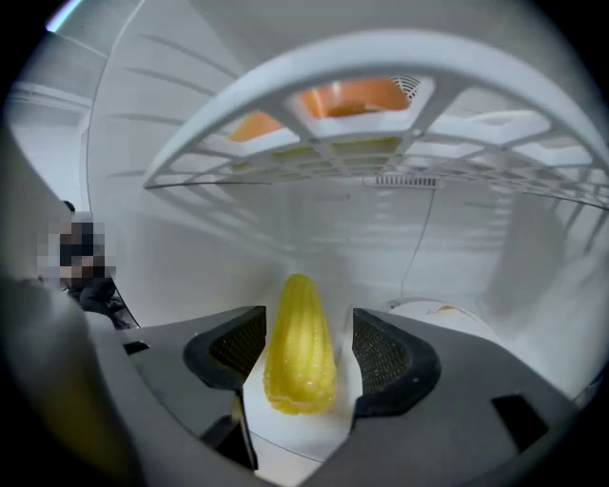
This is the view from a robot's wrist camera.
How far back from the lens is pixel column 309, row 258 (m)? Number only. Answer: 0.222
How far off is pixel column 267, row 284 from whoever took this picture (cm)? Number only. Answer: 19.8
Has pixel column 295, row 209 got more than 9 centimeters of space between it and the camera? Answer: yes
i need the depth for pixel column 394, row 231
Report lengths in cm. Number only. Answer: 16.5
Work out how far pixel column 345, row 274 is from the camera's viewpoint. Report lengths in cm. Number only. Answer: 20.5
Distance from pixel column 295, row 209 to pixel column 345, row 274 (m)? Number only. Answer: 0.122
